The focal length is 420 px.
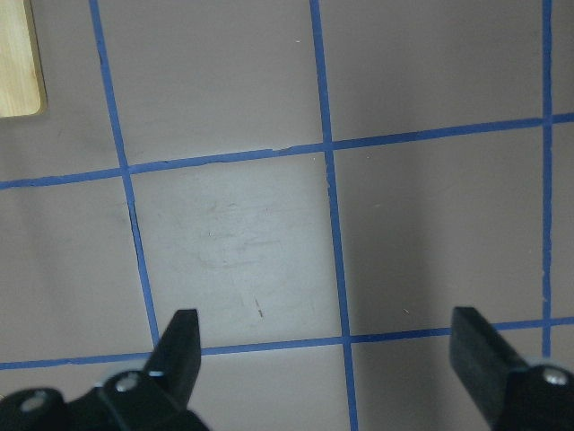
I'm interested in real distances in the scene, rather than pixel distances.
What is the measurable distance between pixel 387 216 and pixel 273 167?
0.467 ft

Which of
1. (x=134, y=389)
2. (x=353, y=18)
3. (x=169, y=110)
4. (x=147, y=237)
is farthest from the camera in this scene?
(x=147, y=237)

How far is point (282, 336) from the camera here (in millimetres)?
523

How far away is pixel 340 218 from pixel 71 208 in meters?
0.32

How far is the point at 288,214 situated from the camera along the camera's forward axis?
1.613 ft

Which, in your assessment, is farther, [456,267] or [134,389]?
[456,267]

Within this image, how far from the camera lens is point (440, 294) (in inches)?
19.75

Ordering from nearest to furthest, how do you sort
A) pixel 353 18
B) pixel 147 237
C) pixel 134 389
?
1. pixel 134 389
2. pixel 353 18
3. pixel 147 237

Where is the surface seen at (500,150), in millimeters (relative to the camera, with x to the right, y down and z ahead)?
(228, -71, 464)

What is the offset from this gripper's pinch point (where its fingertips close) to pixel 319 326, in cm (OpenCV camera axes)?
(2.0, 10.0, 35.9)

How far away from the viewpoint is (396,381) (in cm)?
52.8

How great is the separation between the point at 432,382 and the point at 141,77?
0.50m

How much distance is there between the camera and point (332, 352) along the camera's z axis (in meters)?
0.53

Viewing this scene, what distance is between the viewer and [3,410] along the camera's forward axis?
0.09 m

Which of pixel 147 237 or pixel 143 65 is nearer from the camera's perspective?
pixel 143 65

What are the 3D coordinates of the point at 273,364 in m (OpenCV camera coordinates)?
(-0.027, 0.190, 0.532)

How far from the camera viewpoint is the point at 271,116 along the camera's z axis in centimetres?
47.0

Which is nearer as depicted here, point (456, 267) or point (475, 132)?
point (475, 132)

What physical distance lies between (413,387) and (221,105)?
0.42 meters

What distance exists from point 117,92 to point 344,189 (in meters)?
0.28

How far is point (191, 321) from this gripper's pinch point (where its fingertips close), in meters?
0.05

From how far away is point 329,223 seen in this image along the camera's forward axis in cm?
49.1

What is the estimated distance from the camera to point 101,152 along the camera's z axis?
1.602 ft

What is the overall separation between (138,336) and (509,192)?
1.577 feet

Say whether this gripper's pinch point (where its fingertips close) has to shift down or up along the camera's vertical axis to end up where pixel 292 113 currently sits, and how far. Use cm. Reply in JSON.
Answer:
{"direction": "up", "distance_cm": 15.1}

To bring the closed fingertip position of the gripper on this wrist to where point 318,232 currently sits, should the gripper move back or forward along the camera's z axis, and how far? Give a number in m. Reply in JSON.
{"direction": "forward", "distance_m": 0.335}

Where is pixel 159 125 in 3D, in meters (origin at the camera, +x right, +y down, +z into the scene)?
(-0.154, -0.101, 0.479)
